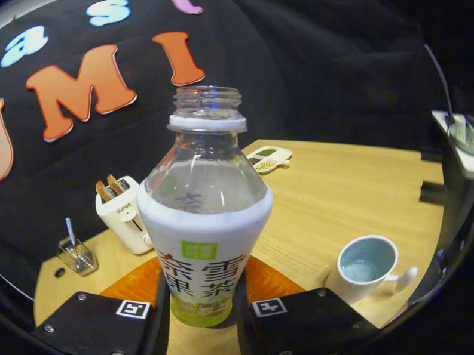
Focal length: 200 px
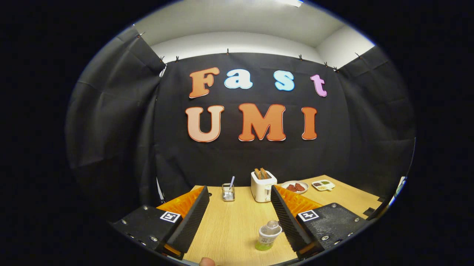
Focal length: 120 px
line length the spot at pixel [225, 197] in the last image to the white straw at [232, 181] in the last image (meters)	0.120
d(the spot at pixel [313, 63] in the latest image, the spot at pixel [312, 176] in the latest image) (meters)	1.417
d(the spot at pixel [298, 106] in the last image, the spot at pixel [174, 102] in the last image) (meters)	1.017
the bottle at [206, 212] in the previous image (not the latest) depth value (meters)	0.066
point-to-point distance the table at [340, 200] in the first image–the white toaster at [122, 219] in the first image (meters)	0.470
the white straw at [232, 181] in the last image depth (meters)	0.681
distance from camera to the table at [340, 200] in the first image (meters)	0.404
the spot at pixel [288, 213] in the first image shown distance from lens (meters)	0.414
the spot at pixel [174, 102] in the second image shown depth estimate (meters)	0.849
